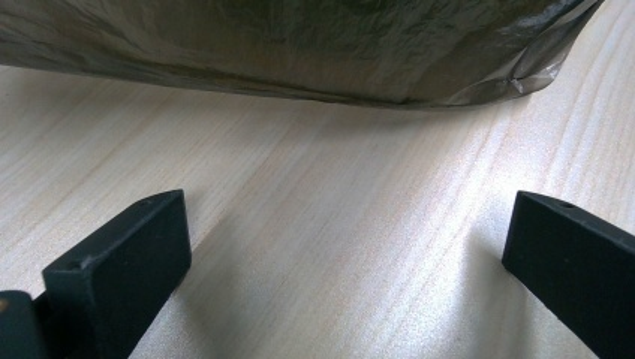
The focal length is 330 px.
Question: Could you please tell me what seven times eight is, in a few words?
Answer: It is fifty-six.

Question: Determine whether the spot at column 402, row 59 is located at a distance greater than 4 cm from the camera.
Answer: yes

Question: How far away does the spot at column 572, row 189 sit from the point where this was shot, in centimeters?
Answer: 10.8 cm

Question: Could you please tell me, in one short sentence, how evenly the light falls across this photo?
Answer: The light is uneven, with a brighter sheen on the right side and soft shadows near the gripper fingers.

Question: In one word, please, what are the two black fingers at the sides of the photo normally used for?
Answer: Gripping

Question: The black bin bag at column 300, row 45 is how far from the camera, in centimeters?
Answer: 9.2 cm

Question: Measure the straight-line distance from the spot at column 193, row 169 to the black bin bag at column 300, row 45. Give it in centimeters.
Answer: 5.4 cm

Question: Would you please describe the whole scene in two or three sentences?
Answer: Two black gripper fingers reach in from the lower left and right over a pale surface with a wood-grain pattern. Along the top of the view is a dark, shiny, wrinkled sheet of plastic that looks like part of a bag. The surface between the fingers is empty.

